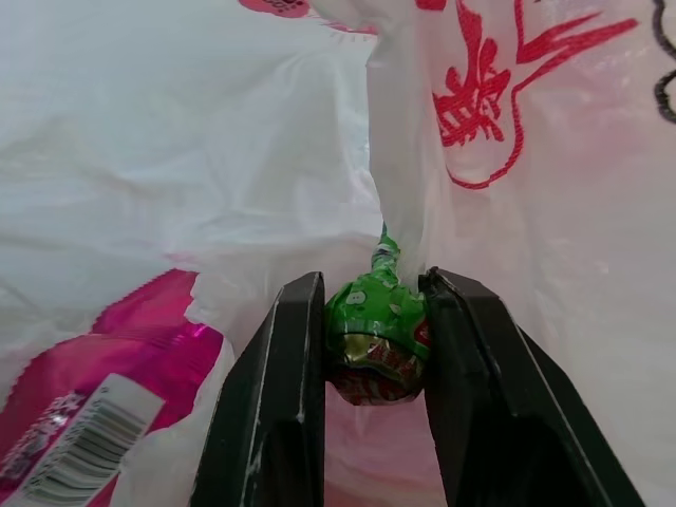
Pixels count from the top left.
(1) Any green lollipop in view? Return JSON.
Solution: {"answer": true}
